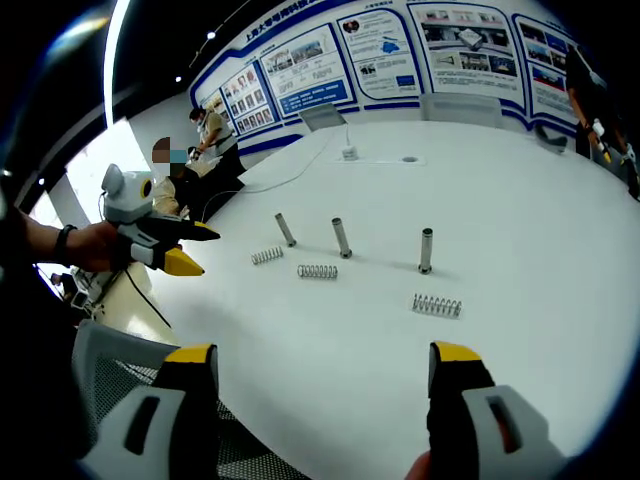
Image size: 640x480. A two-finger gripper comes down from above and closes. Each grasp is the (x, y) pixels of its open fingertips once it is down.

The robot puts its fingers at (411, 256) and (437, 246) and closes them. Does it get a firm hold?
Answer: Yes

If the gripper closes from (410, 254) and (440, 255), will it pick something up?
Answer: Yes

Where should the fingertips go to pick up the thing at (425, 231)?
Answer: [[404, 261], [446, 245]]

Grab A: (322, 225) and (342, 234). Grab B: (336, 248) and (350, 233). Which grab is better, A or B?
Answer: B

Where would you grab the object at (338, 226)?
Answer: [[332, 255], [351, 226]]

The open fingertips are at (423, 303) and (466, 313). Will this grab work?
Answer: No

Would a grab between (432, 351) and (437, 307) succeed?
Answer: No

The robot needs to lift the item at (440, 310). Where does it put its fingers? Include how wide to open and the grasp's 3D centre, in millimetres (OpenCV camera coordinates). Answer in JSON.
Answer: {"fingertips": [[432, 321], [440, 291]], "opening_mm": 37, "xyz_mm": [114, 59, 185]}

